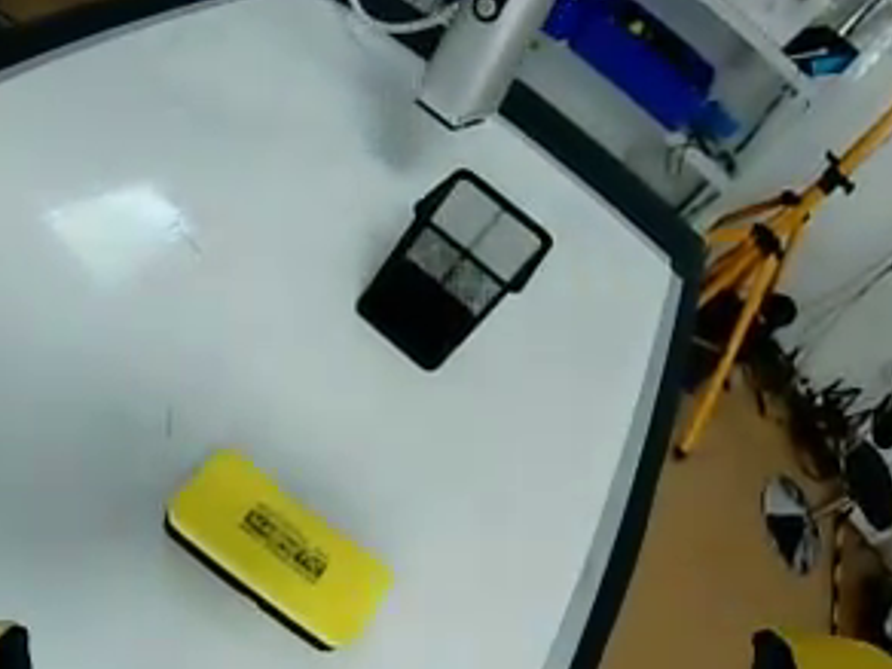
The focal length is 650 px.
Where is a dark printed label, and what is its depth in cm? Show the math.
Position in the image: (282, 523)
Endpoints: (252, 512), (320, 573)
Apparent size = √((320 − 252)² + (573 − 512)²) = 91 px
True size ≈ 4.4 cm
Depth = focal length × true size / apparent size = 650 × 4.4 / 91 = 31.4 cm
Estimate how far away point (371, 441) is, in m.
0.38
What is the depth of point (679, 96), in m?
1.61
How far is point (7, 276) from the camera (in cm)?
33.0
